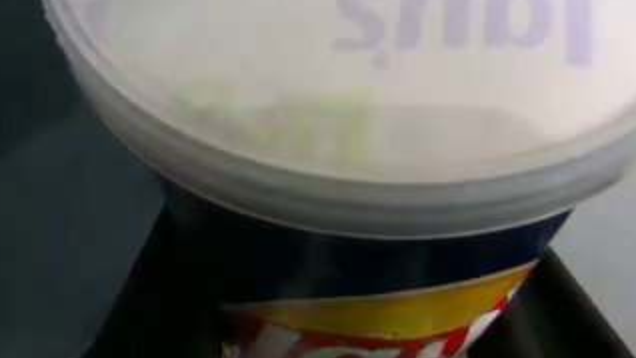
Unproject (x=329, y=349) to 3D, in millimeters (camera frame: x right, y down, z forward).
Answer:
(1, 21, 79)

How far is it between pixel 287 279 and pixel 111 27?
1.18 inches

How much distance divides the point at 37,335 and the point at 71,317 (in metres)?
0.018

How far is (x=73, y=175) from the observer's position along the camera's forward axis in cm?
36.7

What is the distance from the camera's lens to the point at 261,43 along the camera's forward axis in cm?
5.8

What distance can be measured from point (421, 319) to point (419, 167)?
0.083 ft

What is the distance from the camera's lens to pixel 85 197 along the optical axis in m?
0.357

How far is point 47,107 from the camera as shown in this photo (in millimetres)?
399

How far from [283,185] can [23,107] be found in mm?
391

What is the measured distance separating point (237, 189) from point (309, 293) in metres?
0.019

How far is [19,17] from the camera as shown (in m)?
0.451

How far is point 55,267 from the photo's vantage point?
0.329m

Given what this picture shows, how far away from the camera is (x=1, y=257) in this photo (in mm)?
331

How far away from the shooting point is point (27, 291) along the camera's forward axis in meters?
0.319

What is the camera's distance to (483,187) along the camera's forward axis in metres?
0.053

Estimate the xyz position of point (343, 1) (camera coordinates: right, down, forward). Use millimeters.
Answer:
(2, -16, 61)

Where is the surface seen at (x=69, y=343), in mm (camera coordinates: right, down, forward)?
(-119, 79, 304)
